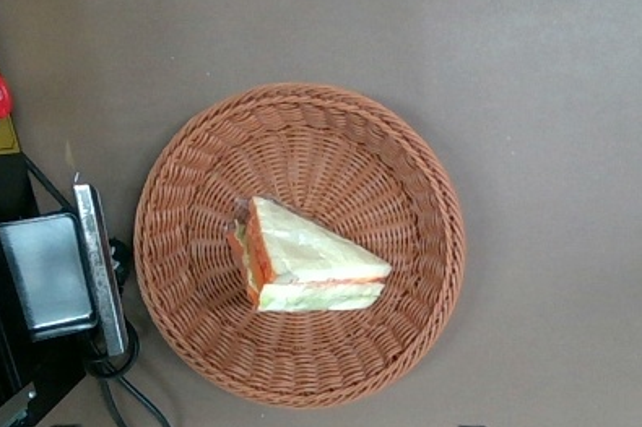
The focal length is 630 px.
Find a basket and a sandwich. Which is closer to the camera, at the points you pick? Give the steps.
Basket: pixel (197, 163), depth: about 56.9 cm
Sandwich: pixel (306, 262), depth: about 50.6 cm
Comparison: 50.6 < 56.9
Closer: sandwich
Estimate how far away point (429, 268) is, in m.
0.57
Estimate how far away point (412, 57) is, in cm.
57.2
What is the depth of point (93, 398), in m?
0.65
